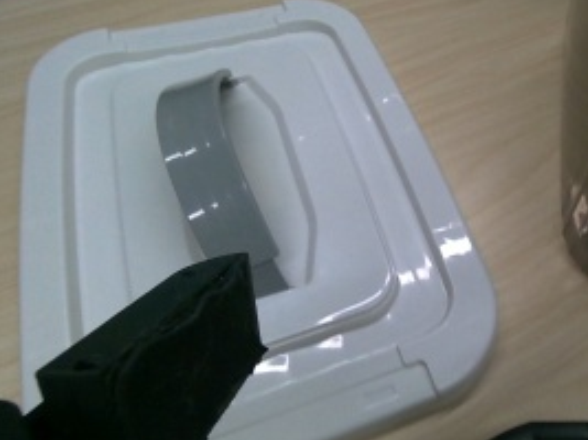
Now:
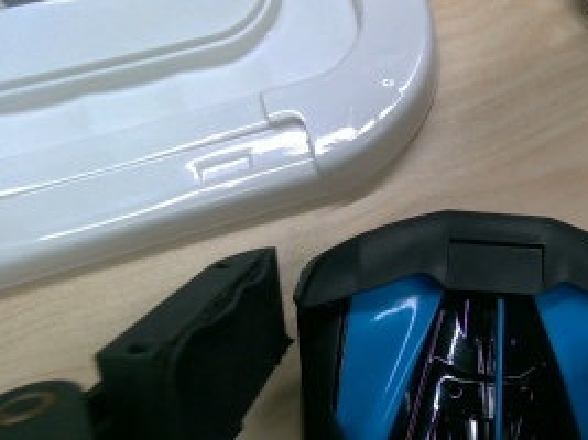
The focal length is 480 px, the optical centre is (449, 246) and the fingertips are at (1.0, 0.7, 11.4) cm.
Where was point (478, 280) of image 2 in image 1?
out of view
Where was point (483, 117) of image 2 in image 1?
[529, 344]
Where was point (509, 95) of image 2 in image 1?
[544, 328]
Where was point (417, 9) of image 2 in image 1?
[484, 282]
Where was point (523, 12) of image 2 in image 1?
[544, 271]
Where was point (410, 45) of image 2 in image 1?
[484, 307]
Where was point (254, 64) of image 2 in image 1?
[387, 325]
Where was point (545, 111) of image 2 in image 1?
[567, 337]
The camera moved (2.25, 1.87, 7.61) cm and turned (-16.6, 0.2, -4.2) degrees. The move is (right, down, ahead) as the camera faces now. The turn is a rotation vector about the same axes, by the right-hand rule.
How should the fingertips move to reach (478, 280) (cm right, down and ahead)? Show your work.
Match in image 1: out of view, so can't triangulate
Depth by eye ≈ 7.3 cm
Right of the camera = (x − centre x) × depth / focal length = (478 − 449) × 7.3 / 480 = 0.4 cm
Down from the camera = (y − centre y) × depth / focal length = (280 − 246) × 7.3 / 480 = 0.5 cm
From the fingertips = (right, down, depth) − fingertips = (0.4, 0.5, 7.3) − (1.0, 0.7, 11.4) = (-0.6, -0.2, -4.1) cm
Would the fingertips close on that exact spot? maybe
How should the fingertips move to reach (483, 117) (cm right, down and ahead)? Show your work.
Match in image 1: (529, 344)
Lens distortion: small
Without the rotation = (529, 344) rotated by (16.6, -0.2, 4.2) degrees = (524, 209)
Parallax in y = 209 − 117 = 92 px
Pixels from centre = 209 − 246 = -37 px
Depth = (focal length × move down − pixels from centre × move ahead) / parallax = (480 × 1.87 − (-37) × 7.61) / 92 = (897.6 − (-281.57)) / 92 = 1179.17 / 92 = 12.8 cm
Right of the camera = (x − centre x) × depth / focal length = (483 − 449) × 12.8 / 480 = 0.9 cm
Down from the camera = (y − centre y) × depth / focal length = (117 − 246) × 12.8 / 480 = -3.4 cm
From the fingertips = (right, down, depth) − fingertips = (0.9, -3.4, 12.8) − (1.0, 0.7, 11.4) = (-0.1, -4.1, 1.4) cm
Would the fingertips close on that exact spot? no
